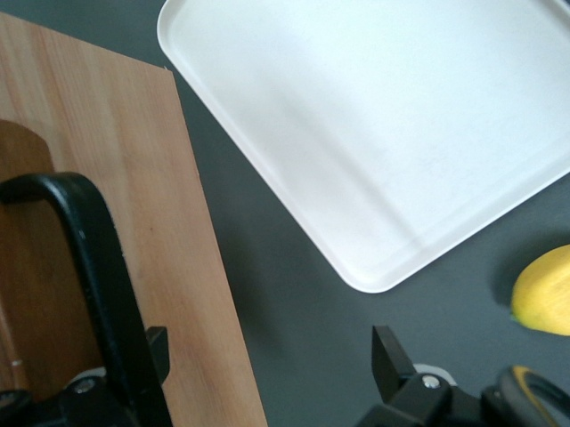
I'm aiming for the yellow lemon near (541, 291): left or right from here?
Right.
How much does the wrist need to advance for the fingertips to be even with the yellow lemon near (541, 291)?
Around 0.10 meters forward.
